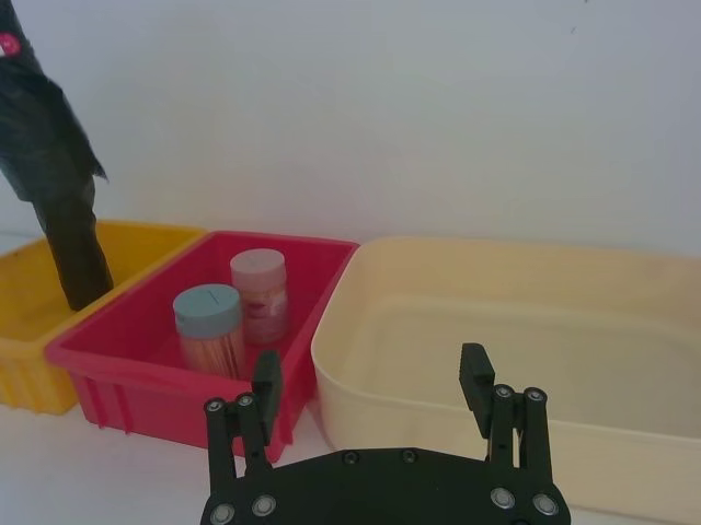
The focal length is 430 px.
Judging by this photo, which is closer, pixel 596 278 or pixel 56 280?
pixel 596 278

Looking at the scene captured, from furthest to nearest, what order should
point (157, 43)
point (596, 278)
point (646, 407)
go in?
point (157, 43) > point (596, 278) > point (646, 407)

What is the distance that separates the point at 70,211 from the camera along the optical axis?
15.22 inches

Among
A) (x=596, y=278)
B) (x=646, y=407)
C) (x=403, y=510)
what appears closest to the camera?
(x=403, y=510)

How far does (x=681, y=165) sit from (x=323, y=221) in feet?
1.127

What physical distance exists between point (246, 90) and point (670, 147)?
39.9 centimetres

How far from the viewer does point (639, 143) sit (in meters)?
0.372

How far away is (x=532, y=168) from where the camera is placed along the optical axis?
0.407m

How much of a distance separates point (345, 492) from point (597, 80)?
15.36 inches

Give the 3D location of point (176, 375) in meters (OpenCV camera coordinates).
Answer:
(-0.101, 0.067, 0.256)

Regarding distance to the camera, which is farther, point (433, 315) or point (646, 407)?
point (433, 315)

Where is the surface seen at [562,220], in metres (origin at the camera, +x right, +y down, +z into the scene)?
(0.212, -0.042, 0.423)

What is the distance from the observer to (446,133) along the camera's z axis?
0.414 m

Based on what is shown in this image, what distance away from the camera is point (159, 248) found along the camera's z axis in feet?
1.615

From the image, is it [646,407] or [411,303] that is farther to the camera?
[411,303]

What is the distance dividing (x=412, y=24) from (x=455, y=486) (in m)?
0.381

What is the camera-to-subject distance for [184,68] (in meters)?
0.455

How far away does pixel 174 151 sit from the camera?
1.665 feet

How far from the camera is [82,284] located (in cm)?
42.1

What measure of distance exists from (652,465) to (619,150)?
0.277 meters

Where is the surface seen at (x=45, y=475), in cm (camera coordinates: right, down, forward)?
(-19.5, 13.7, 27.6)

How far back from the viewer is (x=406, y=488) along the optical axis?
10.3cm

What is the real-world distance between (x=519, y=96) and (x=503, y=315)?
203 millimetres
